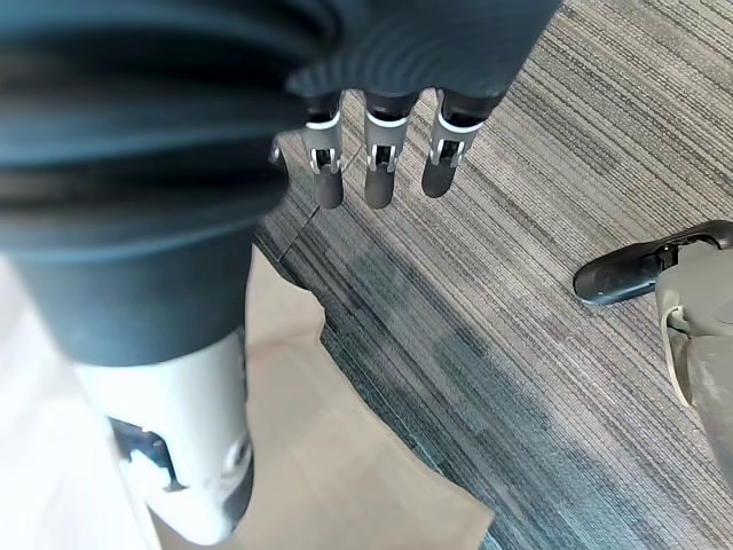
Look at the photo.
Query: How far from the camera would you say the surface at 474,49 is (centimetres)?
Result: about 6.8 cm
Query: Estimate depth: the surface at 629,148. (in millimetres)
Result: about 467 mm
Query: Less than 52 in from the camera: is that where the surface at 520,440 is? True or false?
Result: true
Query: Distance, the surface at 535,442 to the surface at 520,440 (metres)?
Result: about 0.022 m
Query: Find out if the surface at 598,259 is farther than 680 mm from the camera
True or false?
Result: false
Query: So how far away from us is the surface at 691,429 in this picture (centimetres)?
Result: about 46.7 cm
